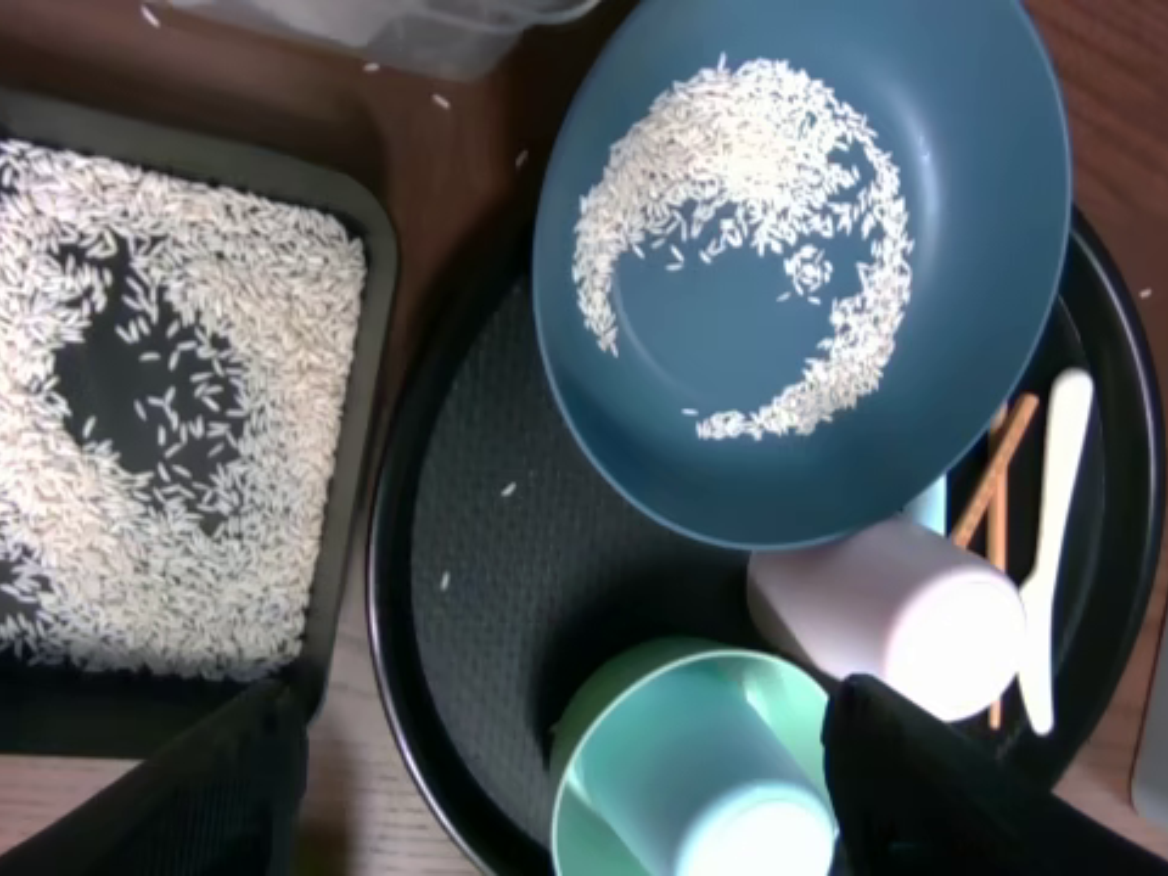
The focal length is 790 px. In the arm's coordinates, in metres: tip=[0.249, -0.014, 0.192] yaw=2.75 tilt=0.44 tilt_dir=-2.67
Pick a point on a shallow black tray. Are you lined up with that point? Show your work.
Shallow black tray: at (575, 582)
Spot straight below the gripper: (407, 467)
Offset right in the image: about 0.064 m
Offset up in the image: about -0.048 m
Image right, in the arm's axes = (cos(yaw), sin(yaw)) = (cos(2.75), sin(2.75)) = (-0.924, 0.382)
Image up, in the arm's axes = (-sin(yaw), cos(yaw)) = (-0.382, -0.924)
Move = offset right * image right + offset up * image up = 0.064 * (-0.924, 0.382) + (-0.048) * (-0.382, -0.924) = (-0.041, 0.069) m
Goal = tip + move = (0.249, -0.014) + (-0.041, 0.069) = (0.208, 0.055) m
Length of the move = sqrt((-0.041)^2 + 0.069^2) = 0.080 m
Lined up (within 0.02 m)? 0.080 >= 0.02, so no
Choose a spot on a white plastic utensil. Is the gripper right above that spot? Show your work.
White plastic utensil: at (1074, 385)
Spot straight below the gripper: (407, 467)
Offset right in the image: about 0.293 m
Offset up in the image: about 0.028 m
Image right, in the arm's axes = (cos(yaw), sin(yaw)) = (cos(2.75), sin(2.75)) = (-0.924, 0.382)
Image up, in the arm's axes = (-sin(yaw), cos(yaw)) = (-0.382, -0.924)
Move = offset right * image right + offset up * image up = 0.293 * (-0.924, 0.382) + 0.028 * (-0.382, -0.924) = (-0.281, 0.086) m
Goal = tip + move = (0.249, -0.014) + (-0.281, 0.086) = (-0.032, 0.072) m
Length of the move = sqrt((-0.281)^2 + 0.086^2) = 0.294 m
Lined up (within 0.02 m)? 0.294 >= 0.02, so no
